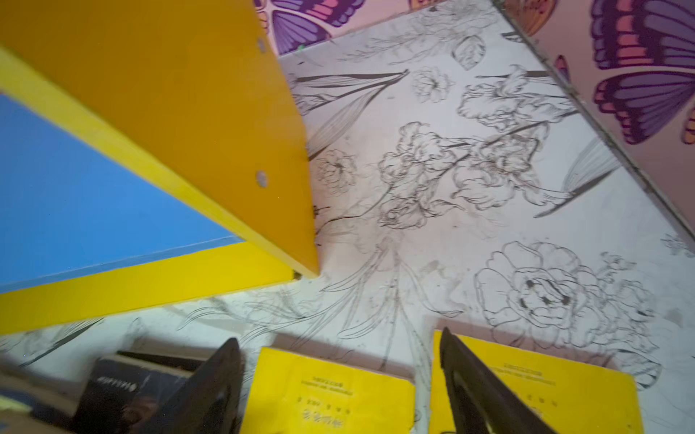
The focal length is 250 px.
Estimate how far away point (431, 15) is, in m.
0.394
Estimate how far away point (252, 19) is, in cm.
20.3
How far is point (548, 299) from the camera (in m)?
0.224
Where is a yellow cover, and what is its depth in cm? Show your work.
Pixel: (310, 395)
Edge pixels: (250, 390), (414, 390)
Size in the image = 414 - 250 = 164 px
Real size ≈ 14.8 cm
Distance = focal length · real size / size in the image = 250 · 14.8 / 164 = 22.6 cm
